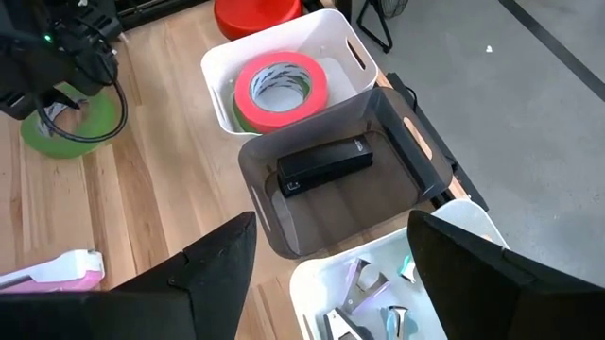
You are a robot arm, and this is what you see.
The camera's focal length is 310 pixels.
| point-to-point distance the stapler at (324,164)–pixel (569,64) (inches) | 69.7 |
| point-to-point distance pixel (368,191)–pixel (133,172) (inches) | 12.7 |
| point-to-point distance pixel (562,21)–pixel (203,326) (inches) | 87.7 |
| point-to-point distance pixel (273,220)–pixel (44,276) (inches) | 10.4 |
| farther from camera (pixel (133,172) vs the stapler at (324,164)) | pixel (133,172) |
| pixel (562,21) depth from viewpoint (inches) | 63.3 |
